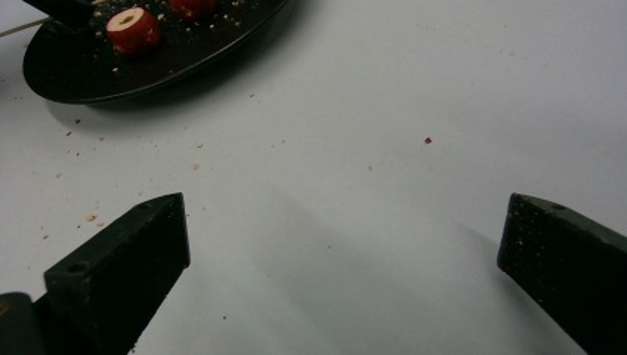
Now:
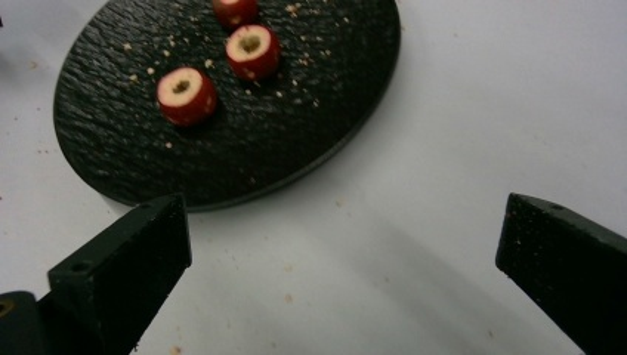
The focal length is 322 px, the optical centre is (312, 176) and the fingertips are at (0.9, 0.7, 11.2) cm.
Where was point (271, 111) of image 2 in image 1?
[203, 38]
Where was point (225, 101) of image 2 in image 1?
[167, 35]
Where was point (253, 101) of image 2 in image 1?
[191, 35]
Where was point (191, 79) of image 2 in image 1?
[136, 13]
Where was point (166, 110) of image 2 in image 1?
[112, 36]
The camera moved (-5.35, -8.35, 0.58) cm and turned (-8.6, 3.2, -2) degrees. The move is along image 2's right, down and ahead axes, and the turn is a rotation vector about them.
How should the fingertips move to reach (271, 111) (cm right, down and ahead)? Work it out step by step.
In image 1: (203, 38)
Lens distortion: small
Without the rotation = (203, 38) rotated by (8.6, -3.2, 2) degrees = (179, -32)
Shift in y = -32 − 111 = -143 px
Pixels from centre = -32 − 176 = -208 px
Depth = (focal length × move down − pixels from centre × move ahead) ÷ shift = (322 × (-8.35) − (-208) × 0.58) ÷ (-143) = (-2688.7 − (-120.64)) ÷ (-143) = -2568.06 ÷ (-143) = 18.0 cm
Right of the camera = (x − centre x) × depth ÷ focal length = (271 − 312) × 18.0 ÷ 322 = -2.3 cm
Down from the camera = (y − centre y) × depth ÷ focal length = (111 − 176) × 18.0 ÷ 322 = -3.6 cm
From the fingertips = (right, down, depth) − fingertips = (-2.3, -3.6, 18.0) − (0.9, 0.7, 11.2) = (-3.2, -4.3, 6.8) cm
Between the fingers? no
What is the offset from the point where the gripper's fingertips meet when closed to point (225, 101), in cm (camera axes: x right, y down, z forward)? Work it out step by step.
In image 1: (167, 35)
Lens distortion: small
Without the rotation = (167, 35) rotated by (8.6, -3.2, 2) degrees = (138, -39)
Shift in y = -39 − 101 = -140 px
Pixels from centre = -39 − 176 = -215 px
Depth = (focal length × move down − pixels from centre × move ahead) ÷ shift = (322 × (-8.35) − (-215) × 0.58) ÷ (-140) = (-2688.7 − (-124.7)) ÷ (-140) = -2564 ÷ (-140) = 18.3 cm
Right of the camera = (x − centre x) × depth ÷ focal length = (225 − 312) × 18.3 ÷ 322 = -4.9 cm
Down from the camera = (y − centre y) × depth ÷ focal length = (101 − 176) × 18.3 ÷ 322 = -4.3 cm
From the fingertips = (right, down, depth) − fingertips = (-4.9, -4.3, 18.3) − (0.9, 0.7, 11.2) = (-5.8, -5.0, 7.1) cm
Between the fingers? no
